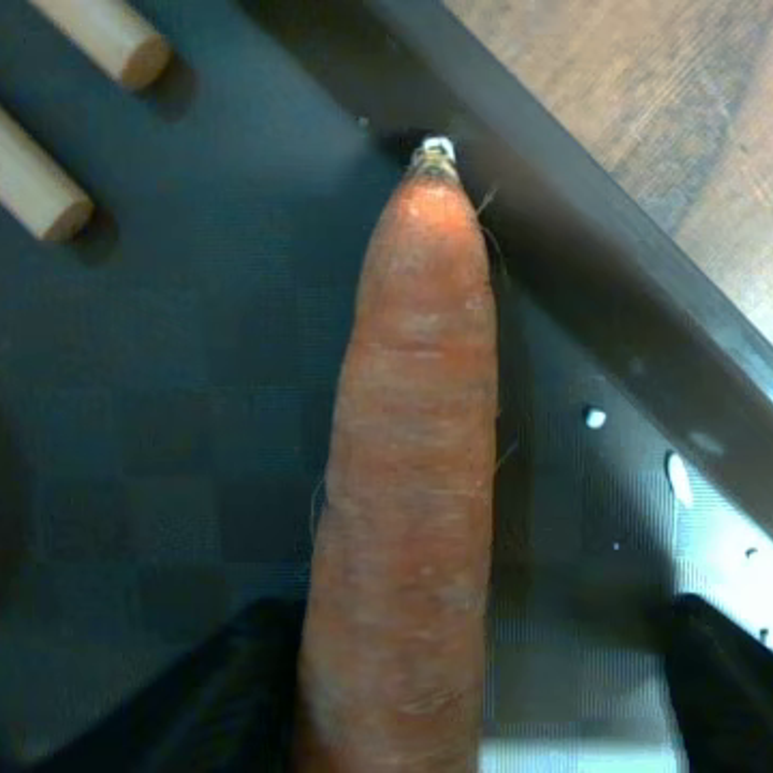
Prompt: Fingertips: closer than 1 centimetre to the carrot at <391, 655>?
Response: No

